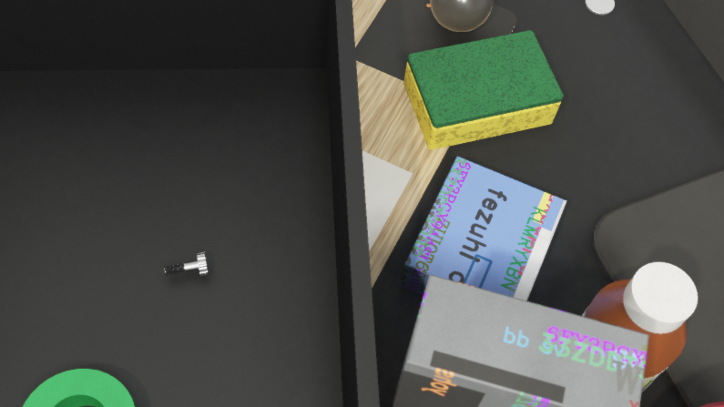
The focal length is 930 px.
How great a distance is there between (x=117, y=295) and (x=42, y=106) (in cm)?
14.4

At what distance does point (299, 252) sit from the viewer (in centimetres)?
55.2

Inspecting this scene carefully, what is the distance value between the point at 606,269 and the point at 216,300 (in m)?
0.232

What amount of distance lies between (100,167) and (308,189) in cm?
12.9

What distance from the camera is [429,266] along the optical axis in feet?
1.721

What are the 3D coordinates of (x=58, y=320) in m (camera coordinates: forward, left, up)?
(0.522, 0.171, -0.066)

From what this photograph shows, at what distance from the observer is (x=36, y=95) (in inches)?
23.48

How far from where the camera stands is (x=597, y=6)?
665mm

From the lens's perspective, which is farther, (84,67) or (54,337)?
(84,67)

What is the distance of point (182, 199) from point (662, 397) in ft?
1.000

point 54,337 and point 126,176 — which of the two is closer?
point 54,337

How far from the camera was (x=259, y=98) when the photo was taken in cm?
60.5

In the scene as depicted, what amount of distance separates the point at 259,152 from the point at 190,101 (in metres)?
0.059

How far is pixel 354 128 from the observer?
457 millimetres

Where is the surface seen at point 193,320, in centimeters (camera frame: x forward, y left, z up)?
(52.7, 9.6, -6.6)

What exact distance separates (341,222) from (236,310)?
0.095 m

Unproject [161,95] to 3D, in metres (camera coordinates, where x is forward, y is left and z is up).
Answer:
(0.602, 0.130, 0.070)

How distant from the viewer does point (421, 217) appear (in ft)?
1.882

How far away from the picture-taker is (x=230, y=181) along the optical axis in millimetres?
573

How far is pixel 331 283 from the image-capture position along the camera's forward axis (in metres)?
0.543
